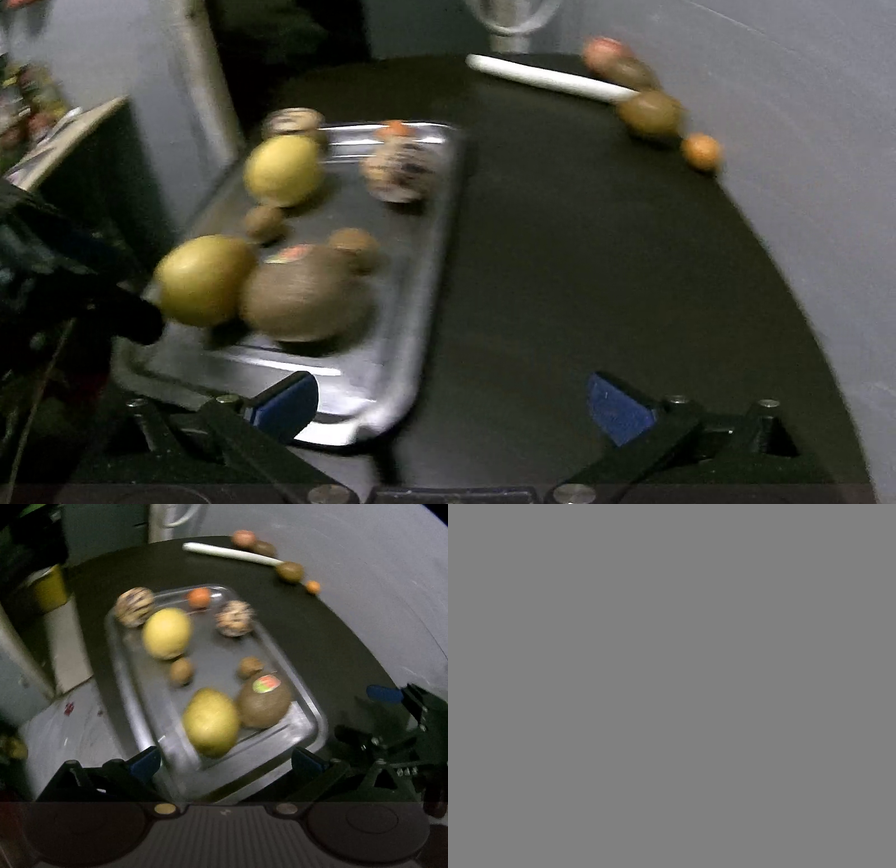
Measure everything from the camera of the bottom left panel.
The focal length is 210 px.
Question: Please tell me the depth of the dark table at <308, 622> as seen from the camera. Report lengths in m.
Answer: 0.348 m

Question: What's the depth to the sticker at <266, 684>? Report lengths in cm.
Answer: 20.1 cm

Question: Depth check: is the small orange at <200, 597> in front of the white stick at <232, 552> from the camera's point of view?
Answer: Yes

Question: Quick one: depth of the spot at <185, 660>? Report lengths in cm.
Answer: 22.1 cm

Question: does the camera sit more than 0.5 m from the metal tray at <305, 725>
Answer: No

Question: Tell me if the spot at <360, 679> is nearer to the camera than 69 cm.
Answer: Yes

